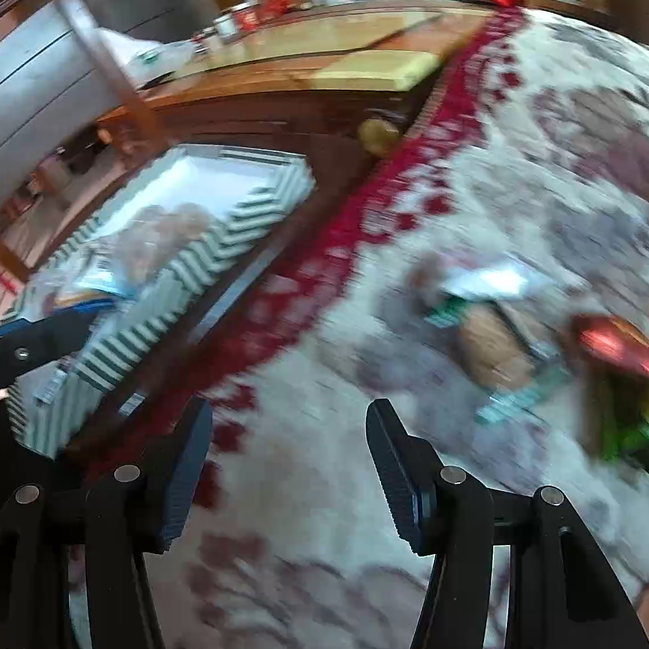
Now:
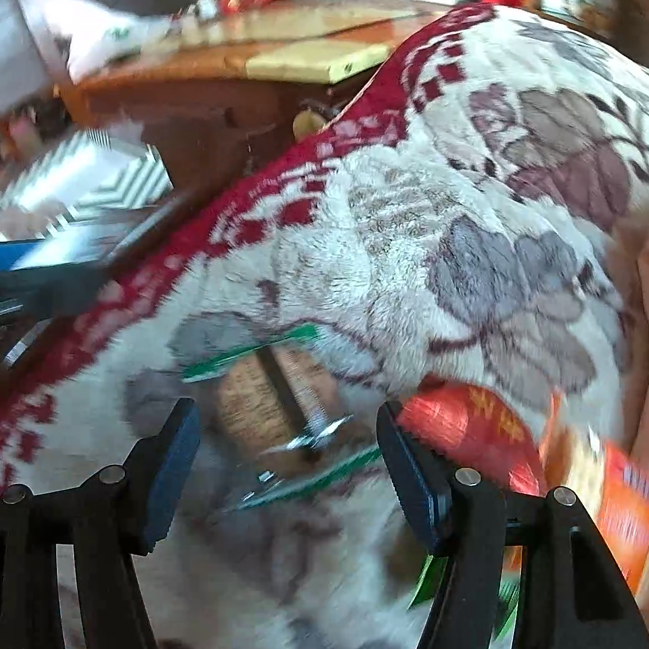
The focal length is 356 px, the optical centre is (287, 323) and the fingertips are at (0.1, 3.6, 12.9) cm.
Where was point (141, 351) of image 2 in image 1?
[349, 323]
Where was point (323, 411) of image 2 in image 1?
[535, 338]
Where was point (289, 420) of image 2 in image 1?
[517, 345]
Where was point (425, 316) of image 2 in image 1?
[558, 274]
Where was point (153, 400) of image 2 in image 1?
[385, 361]
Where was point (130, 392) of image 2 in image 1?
[362, 355]
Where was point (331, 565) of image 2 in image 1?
[555, 449]
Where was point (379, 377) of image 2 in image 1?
[543, 318]
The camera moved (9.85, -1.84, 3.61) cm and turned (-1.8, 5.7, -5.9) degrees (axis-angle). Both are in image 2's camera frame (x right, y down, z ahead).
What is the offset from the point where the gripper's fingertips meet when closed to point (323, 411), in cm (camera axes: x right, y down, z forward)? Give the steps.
Same point in image 1: (535, 338)
Lens distortion: too large to triangulate
Depth ≈ 13.0 cm
Right of the camera = (x − centre x) × depth ÷ focal length = (323 − 287) × 13.0 ÷ 356 = 1.3 cm
Down from the camera = (y − centre y) × depth ÷ focal length = (411 − 323) × 13.0 ÷ 356 = 3.2 cm
From the fingertips = (right, down, depth) − fingertips = (1.3, 3.2, 13.0) − (0.1, 3.6, 12.9) = (1.2, -0.4, 0.1) cm
Would closing now pinch that exact spot? yes
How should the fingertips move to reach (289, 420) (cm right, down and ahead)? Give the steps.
Same point in image 1: (517, 345)
Lens distortion: too large to triangulate
Depth ≈ 12.8 cm
Right of the camera = (x − centre x) × depth ÷ focal length = (289 − 287) × 12.8 ÷ 356 = 0.1 cm
Down from the camera = (y − centre y) × depth ÷ focal length = (420 − 323) × 12.8 ÷ 356 = 3.5 cm
From the fingertips = (right, down, depth) − fingertips = (0.1, 3.5, 12.8) − (0.1, 3.6, 12.9) = (0.0, -0.1, -0.1) cm
Would closing now pinch that exact spot? yes
